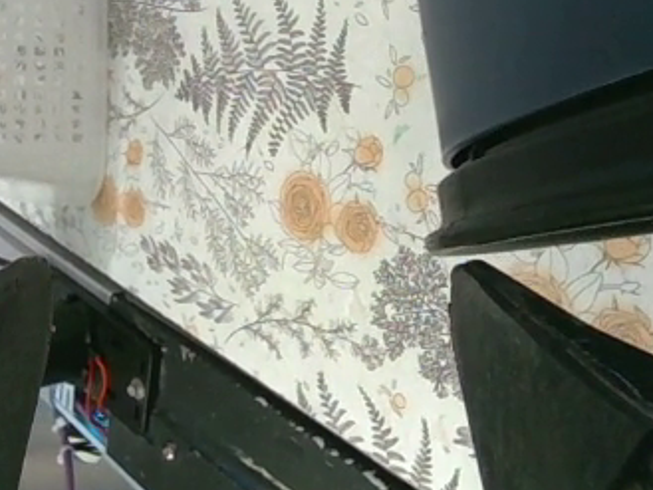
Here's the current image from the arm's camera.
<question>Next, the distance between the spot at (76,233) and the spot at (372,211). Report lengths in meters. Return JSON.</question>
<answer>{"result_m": 0.316}</answer>
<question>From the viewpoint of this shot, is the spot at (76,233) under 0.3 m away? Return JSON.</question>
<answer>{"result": false}</answer>
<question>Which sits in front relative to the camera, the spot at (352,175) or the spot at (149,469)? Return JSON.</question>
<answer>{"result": "spot at (352,175)"}</answer>
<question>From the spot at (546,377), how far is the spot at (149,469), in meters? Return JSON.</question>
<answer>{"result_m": 0.554}</answer>
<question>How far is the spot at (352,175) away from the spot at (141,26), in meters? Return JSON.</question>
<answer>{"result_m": 0.220}</answer>
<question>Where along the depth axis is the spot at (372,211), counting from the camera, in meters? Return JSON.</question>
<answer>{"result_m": 0.446}</answer>
